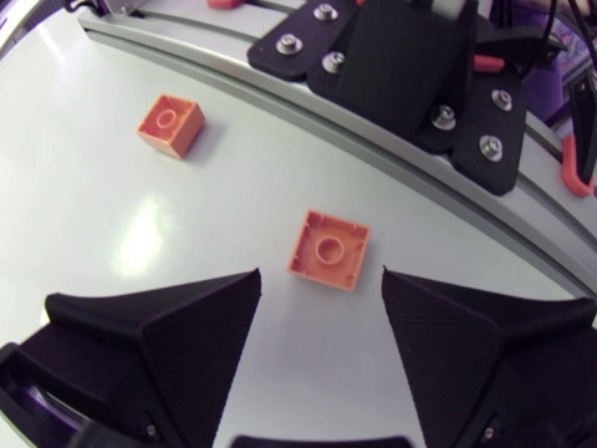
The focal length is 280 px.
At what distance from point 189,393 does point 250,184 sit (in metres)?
0.122

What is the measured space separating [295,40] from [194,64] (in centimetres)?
8.8

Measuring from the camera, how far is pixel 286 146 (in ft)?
0.548

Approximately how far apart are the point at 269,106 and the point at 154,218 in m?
0.100

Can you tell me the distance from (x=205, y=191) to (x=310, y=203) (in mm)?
63

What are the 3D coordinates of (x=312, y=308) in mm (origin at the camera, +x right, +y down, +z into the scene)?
(7, 44, 144)

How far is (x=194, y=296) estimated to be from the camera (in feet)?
0.217

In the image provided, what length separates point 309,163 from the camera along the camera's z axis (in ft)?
0.537

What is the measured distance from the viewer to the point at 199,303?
65mm

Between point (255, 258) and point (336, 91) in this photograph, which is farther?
point (255, 258)

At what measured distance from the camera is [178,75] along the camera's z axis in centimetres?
18.7

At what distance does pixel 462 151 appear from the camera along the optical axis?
11.4 centimetres

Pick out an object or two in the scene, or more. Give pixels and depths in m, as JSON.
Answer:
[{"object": "square orange duplo brick", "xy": [331, 249], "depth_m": 0.135}]

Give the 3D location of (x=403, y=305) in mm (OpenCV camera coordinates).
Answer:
(35, 28, 87)

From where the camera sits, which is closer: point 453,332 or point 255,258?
point 453,332

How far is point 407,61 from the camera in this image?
0.091 metres

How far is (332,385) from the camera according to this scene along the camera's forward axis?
133 mm

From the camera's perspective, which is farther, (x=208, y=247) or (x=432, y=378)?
(x=208, y=247)
